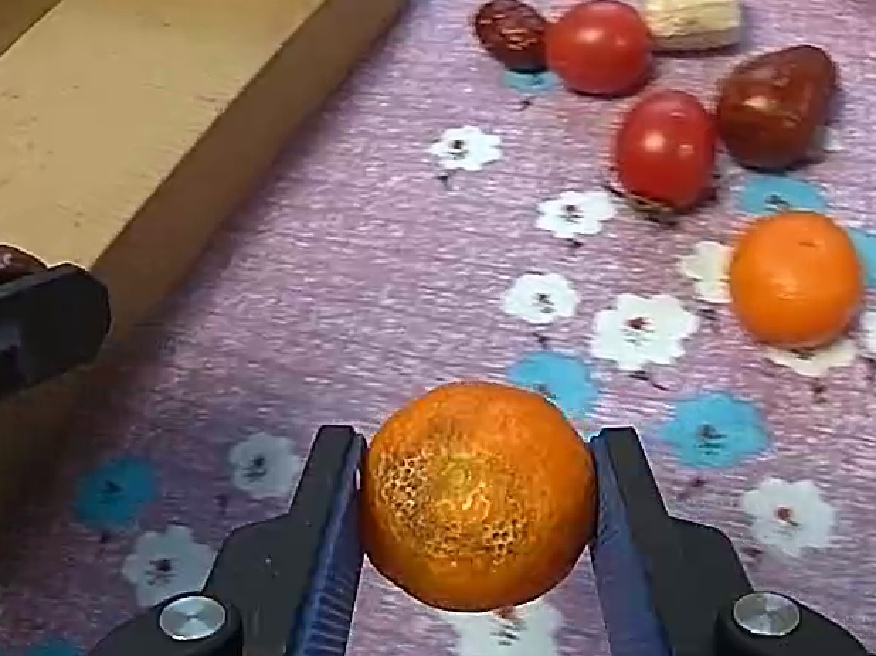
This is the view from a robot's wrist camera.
Input: Would a depth camera at this viewpoint give the red tomato near (601, 47) a greater depth reading than the orange near (475, 476)?
Output: Yes.
Input: If I add a logo on one half, which half makes it overlap the red tomato near (601, 47), right or left?
Output: Right.
Input: In OpenGL-style texture coordinates with v = 0 at the bottom of the image, which has the smaller v, the orange near (475, 476) or the red tomato near (601, 47)?
Output: The orange.
Input: Is a right pan the correct fix for the red tomato near (601, 47) being off-centre?
Output: Yes.
Input: Suppose someone stood far beyond both objects, looking straight back toward the camera. Which would be farther from them, the orange near (475, 476) or the red tomato near (601, 47)?
Output: The orange.
